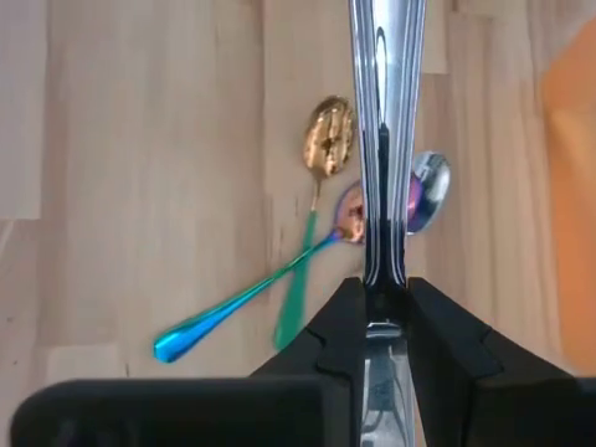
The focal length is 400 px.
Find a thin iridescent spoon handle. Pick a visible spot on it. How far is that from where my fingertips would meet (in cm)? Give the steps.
Where the fingertips would meet: pixel (389, 294), depth ≈ 10.9 cm
Thin iridescent spoon handle: pixel (188, 333), depth ≈ 25.5 cm
Forward = object depth - fingertip depth = 25.5 - 10.9 = 14.6 cm
Right of the fingertips ≈ -11.4 cm
Down from the fingertips ≈ 4.9 cm
Distance = sqrt(forward^2 + right^2 + down^2) = sqrt(14.6^2 + (-11.4)^2 + 4.9^2) = 19.2 cm
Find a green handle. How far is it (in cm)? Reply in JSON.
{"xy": [293, 311], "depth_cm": 26.7}
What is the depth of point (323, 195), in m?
0.28
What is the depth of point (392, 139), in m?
0.10
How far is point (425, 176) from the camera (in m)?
0.27
